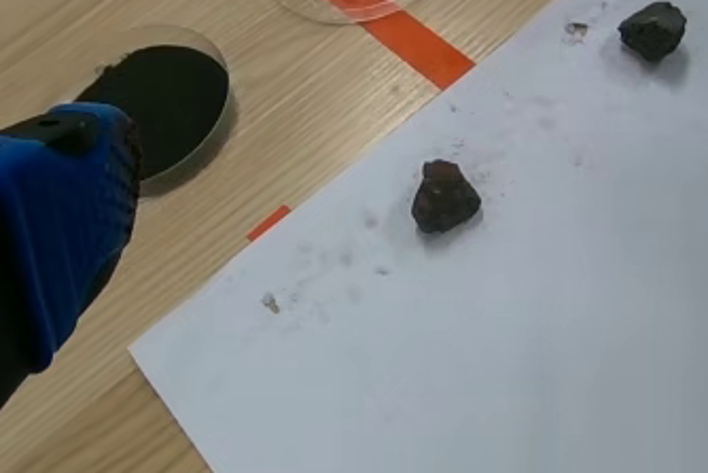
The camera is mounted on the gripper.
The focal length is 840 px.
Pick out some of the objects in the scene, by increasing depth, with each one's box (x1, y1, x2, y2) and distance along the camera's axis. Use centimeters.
dark rock: [411, 159, 481, 233]; 31.0 cm
dark rock: [619, 2, 687, 64]; 33.9 cm
clear petri dish: [76, 25, 235, 199]; 37.8 cm

